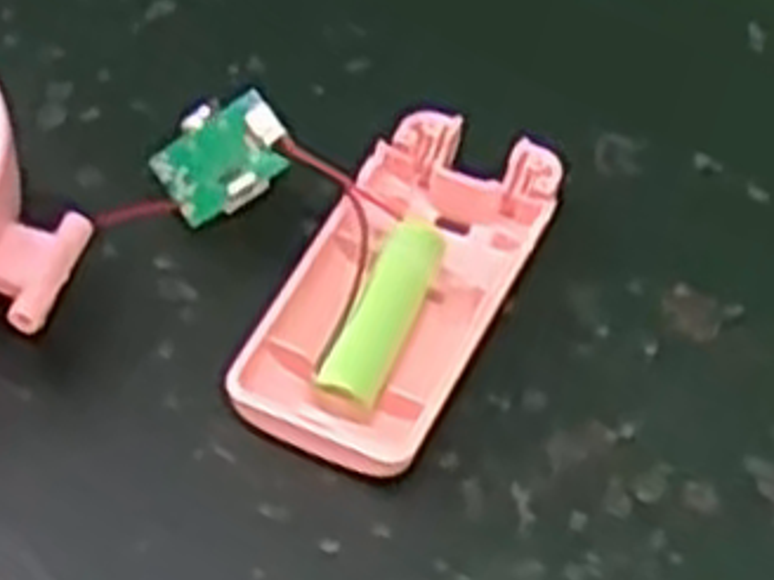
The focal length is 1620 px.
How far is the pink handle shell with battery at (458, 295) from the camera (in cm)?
37.3
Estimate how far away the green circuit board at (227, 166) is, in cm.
38.0
